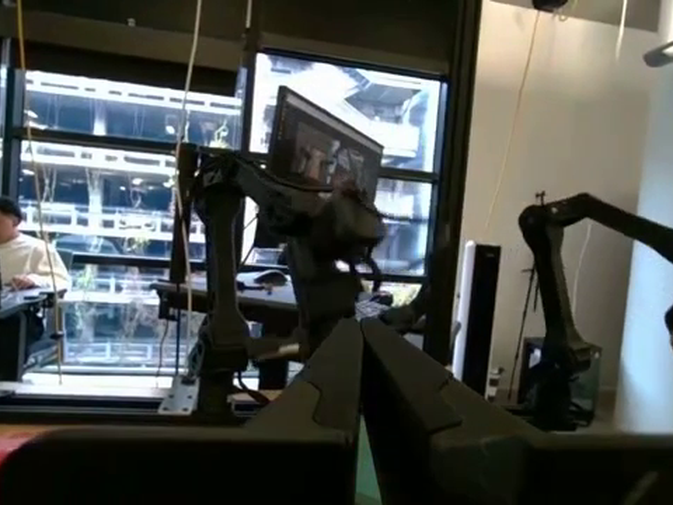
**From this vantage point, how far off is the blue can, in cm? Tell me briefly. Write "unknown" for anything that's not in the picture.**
unknown

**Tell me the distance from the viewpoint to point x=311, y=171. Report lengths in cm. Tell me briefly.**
About 116 cm from the camera.

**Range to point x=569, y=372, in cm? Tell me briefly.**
Roughly 82 cm.

